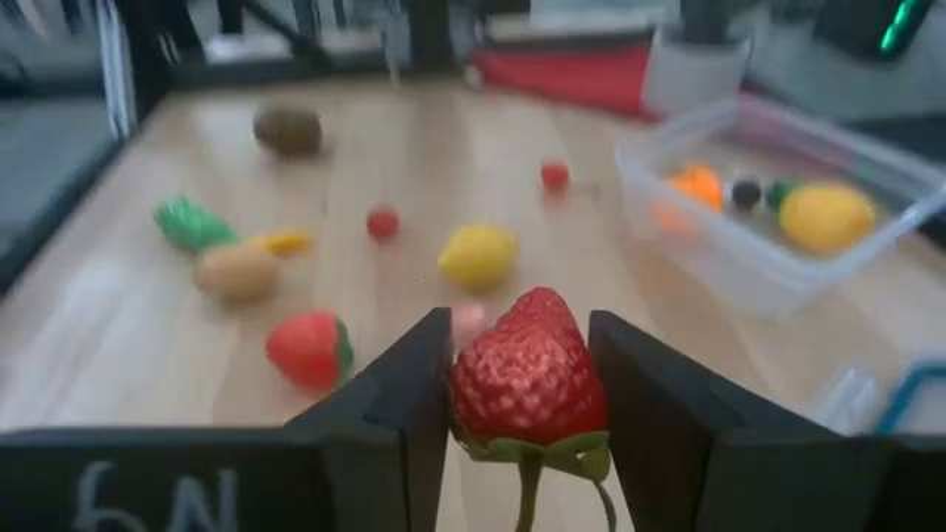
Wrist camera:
Q: If the photo were rotated 90 degrees clockwise, which would be further right: the yellow lemon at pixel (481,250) or the red toy strawberry at pixel (526,390)?
A: the yellow lemon
Q: Does reaching the red toy strawberry at pixel (526,390) with the camera take a longer move than reaching the yellow lemon?
A: no
